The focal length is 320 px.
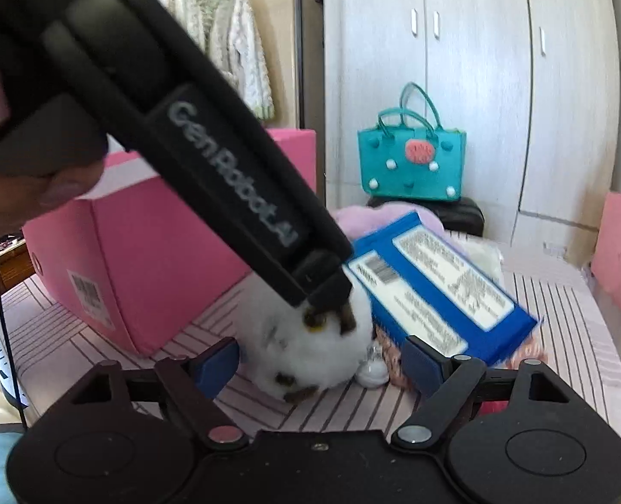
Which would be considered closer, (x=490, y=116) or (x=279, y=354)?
(x=279, y=354)

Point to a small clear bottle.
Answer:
(372, 370)

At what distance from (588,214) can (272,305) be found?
3.839 ft

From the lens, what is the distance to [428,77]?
2.823 feet

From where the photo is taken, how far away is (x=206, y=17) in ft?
2.782

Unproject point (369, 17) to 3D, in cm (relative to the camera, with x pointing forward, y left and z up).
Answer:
(84.3, -18.7, 78.5)

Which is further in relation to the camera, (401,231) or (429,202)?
(429,202)

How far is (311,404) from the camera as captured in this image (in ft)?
0.509

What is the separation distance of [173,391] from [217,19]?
122.6cm

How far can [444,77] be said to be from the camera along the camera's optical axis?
840 mm

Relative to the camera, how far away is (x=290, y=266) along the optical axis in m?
0.085

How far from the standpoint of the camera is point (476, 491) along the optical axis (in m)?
0.034

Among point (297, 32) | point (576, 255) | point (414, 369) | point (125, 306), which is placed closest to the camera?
point (414, 369)

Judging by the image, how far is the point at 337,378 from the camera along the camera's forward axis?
0.130m

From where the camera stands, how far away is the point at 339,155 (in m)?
1.103

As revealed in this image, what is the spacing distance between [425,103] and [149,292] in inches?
39.36

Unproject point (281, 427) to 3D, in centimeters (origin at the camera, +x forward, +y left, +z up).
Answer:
(14.1, 1.5, -8.7)

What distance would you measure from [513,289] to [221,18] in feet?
3.954
